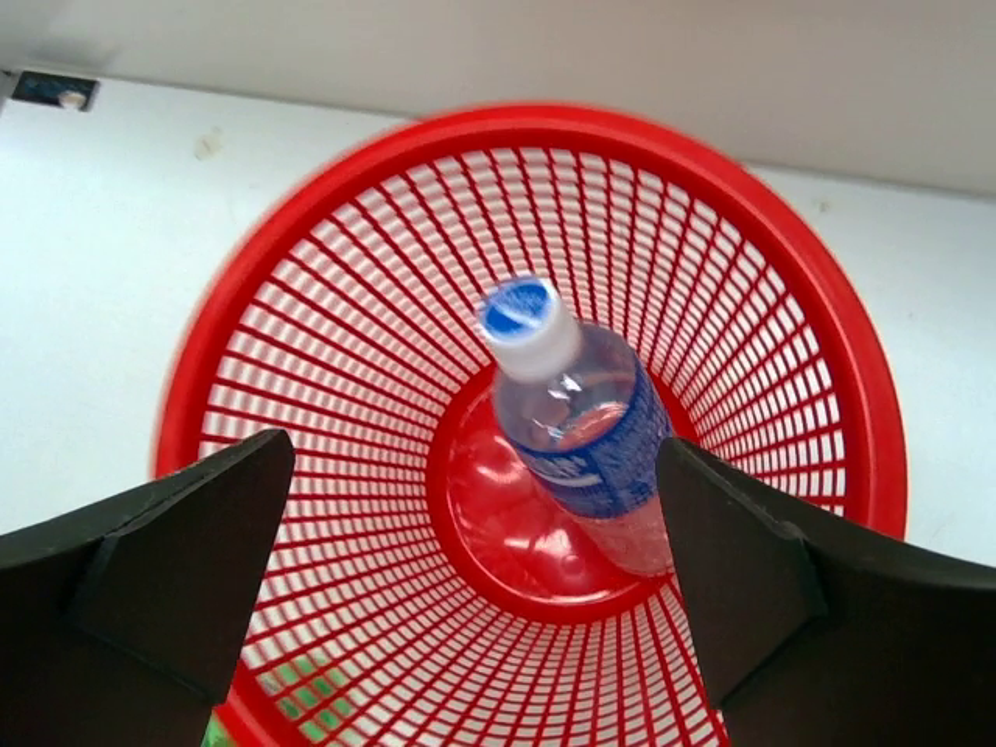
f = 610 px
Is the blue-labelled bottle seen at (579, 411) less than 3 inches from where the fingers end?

no

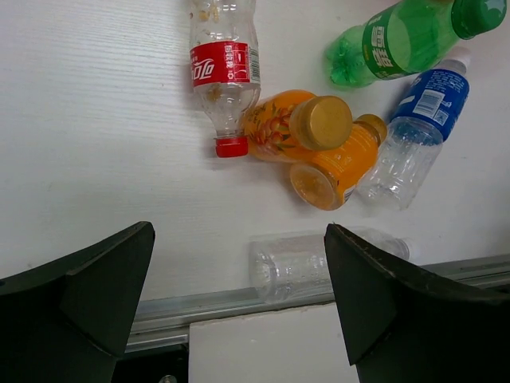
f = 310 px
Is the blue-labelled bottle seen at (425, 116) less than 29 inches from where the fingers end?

yes

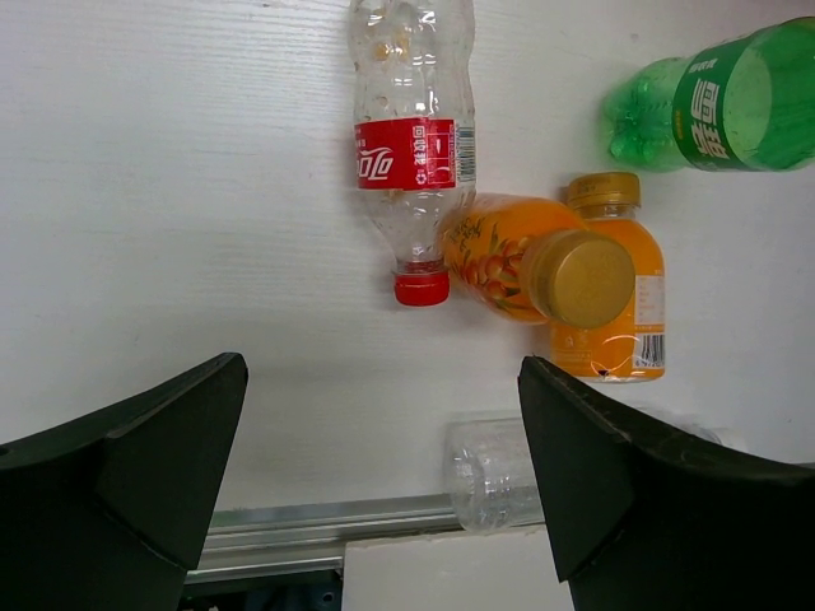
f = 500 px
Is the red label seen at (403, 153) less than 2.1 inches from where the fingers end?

no

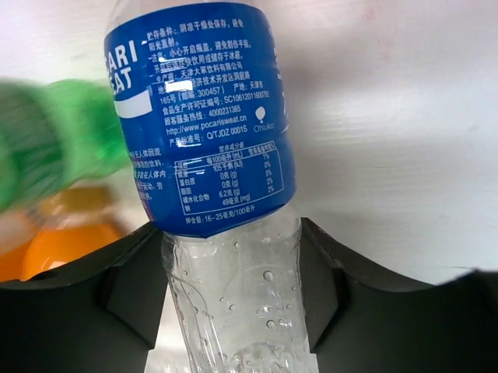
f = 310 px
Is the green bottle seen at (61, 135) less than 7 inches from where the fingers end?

yes

